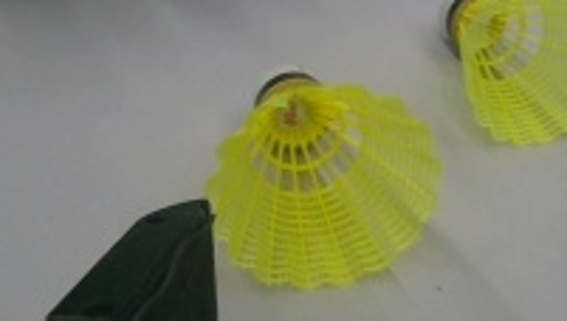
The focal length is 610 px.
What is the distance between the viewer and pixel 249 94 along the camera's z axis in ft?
0.81

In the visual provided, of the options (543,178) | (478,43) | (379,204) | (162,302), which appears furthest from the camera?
(478,43)

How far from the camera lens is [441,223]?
0.20 metres

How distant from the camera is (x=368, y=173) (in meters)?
0.20

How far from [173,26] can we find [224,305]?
0.473ft

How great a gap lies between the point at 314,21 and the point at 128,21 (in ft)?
0.27

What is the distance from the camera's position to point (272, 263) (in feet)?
0.60

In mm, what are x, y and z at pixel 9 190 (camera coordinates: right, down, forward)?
(-87, 10, 207)

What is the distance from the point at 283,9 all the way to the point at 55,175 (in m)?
0.13

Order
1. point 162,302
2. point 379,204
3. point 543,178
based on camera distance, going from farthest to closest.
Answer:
point 543,178 > point 379,204 > point 162,302

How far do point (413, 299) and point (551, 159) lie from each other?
0.09 metres

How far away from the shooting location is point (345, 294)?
0.18 meters

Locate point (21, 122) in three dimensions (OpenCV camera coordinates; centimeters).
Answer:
(-9.2, -1.3, 23.0)

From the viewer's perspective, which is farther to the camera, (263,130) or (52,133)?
(52,133)

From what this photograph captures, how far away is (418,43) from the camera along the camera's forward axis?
0.28m

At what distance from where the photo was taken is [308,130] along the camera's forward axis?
0.666 feet

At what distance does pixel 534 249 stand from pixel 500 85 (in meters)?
0.07

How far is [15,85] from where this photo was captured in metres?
0.24

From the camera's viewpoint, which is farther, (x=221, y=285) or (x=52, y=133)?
(x=52, y=133)

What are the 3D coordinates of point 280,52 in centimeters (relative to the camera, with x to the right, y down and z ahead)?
(0.0, -4.6, 26.6)

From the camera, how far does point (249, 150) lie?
19.5 cm

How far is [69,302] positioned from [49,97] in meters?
0.18

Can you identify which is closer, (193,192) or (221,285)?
(221,285)
